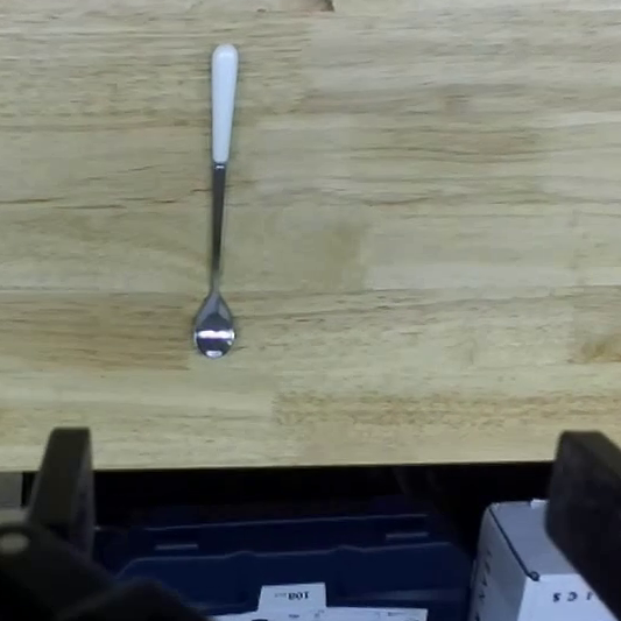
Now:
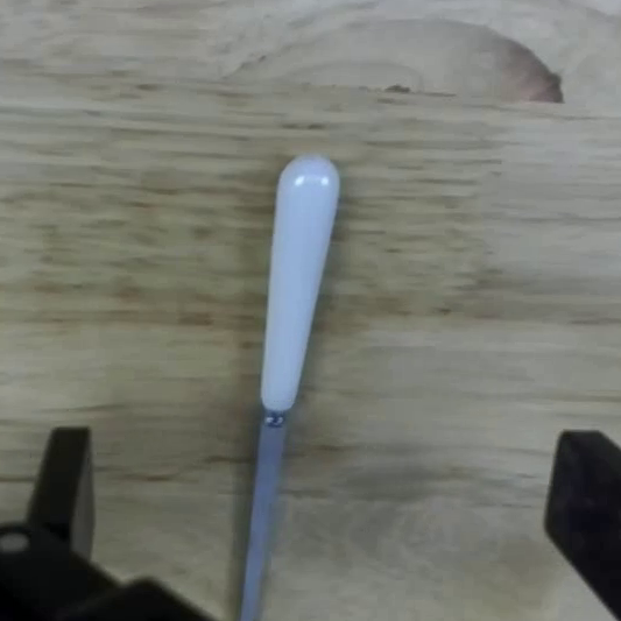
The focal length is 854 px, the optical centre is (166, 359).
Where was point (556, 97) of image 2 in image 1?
[331, 9]
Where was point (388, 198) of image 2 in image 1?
[262, 60]
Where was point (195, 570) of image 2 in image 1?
[190, 247]
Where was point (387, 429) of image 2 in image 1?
[273, 170]
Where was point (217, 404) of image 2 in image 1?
[193, 163]
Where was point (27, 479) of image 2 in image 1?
[110, 206]
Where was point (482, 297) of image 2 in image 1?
[309, 103]
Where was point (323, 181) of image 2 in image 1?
[231, 55]
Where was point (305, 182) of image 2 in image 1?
[223, 57]
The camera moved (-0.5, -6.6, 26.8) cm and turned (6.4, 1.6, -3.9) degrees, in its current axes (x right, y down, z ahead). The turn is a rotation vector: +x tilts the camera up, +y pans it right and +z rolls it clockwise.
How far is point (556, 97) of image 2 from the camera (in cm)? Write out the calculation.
Same point in image 1: (331, 9)
Lens distortion: small
Corrected for the turn = (331, 9) rotated by (-6.4, -1.6, 3.9) degrees = (320, 128)
Parallax in x = 320 − 556 = -236 px
Pixels from centre = 320 − 166 = 154 px
Depth = (focal length × move right − pixels from centre × move ahead) ÷ parallax = (854 × (-0.5) − 154 × 26.8) ÷ (-236) = (-427 − 4127.2) ÷ (-236) = -4554.2 ÷ (-236) = 19.3 cm
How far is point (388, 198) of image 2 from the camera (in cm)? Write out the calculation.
Same point in image 1: (262, 60)
Lens distortion: small
Corrected for the turn = (262, 60) rotated by (-6.4, -1.6, 3.9) degrees = (252, 170)
Parallax in x = 252 − 388 = -136 px
Pixels from centre = 252 − 166 = 86 px
Depth = (focal length × move right − pixels from centre × move ahead) ÷ parallax = (854 × (-0.5) − 86 × 26.8) ÷ (-136) = (-427 − 2304.8) ÷ (-136) = -2731.8 ÷ (-136) = 20.1 cm
